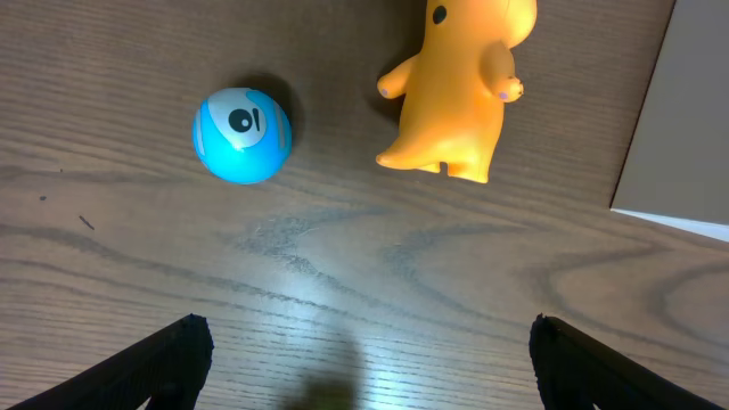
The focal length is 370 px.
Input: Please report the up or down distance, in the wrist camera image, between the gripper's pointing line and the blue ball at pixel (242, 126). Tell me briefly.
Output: 0.021 m up in the wrist view.
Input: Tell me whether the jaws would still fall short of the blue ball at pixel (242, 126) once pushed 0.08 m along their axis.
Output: Yep.
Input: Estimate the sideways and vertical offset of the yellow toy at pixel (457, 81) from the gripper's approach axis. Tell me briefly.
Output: Shift 0.051 m right and 0.044 m up.
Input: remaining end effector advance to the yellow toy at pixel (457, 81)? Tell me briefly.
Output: 0.145 m from the fingertips.
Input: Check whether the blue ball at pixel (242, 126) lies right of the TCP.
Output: Nope.
